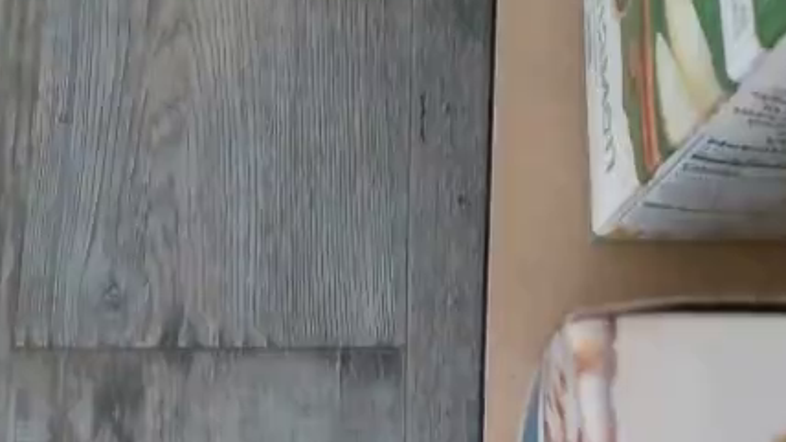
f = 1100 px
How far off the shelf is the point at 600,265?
0.0cm
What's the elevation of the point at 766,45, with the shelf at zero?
16.9cm
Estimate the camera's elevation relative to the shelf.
31.5cm
